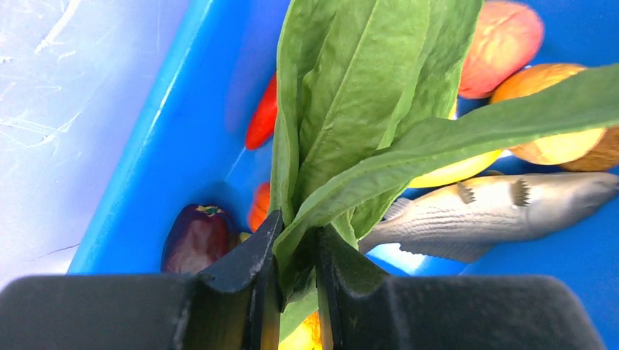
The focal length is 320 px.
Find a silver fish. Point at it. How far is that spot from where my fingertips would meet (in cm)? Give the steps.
Where the fingertips would meet: pixel (299, 217), depth ≈ 14.9 cm
Silver fish: pixel (488, 211), depth ≈ 23.2 cm
Ahead = object depth - fingertip depth = 23.2 - 14.9 = 8.3 cm
Right of the fingertips ≈ 13.9 cm
Down from the fingertips ≈ 0.6 cm
Distance = √(ahead² + right² + down²) = √(8.3² + 13.9² + 0.6²) = 16.2 cm
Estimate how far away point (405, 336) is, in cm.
2.9
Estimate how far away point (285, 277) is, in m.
0.120
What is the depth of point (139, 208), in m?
0.216
